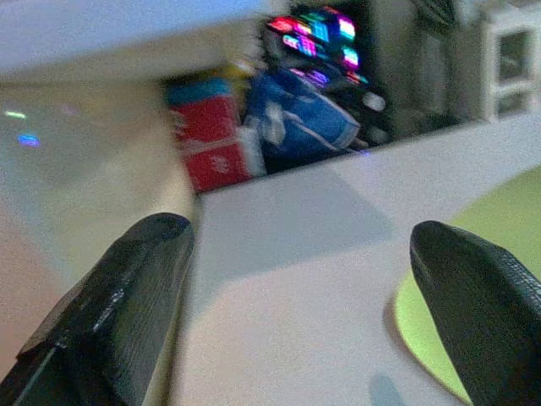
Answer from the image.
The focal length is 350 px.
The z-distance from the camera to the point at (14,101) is 9.4 inches.
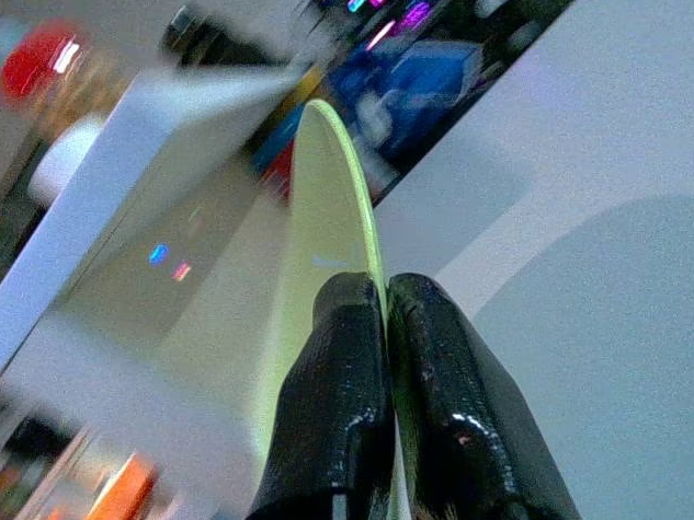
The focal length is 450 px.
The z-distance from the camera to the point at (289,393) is 2.6 inches.
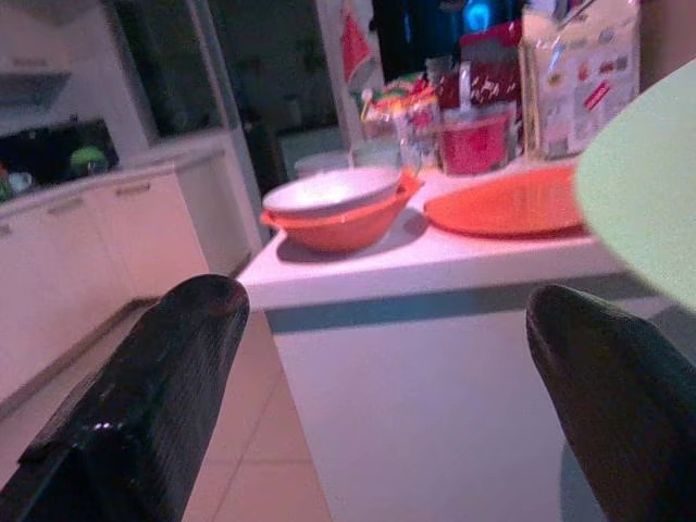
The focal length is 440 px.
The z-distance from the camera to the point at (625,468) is 2.7 inches.
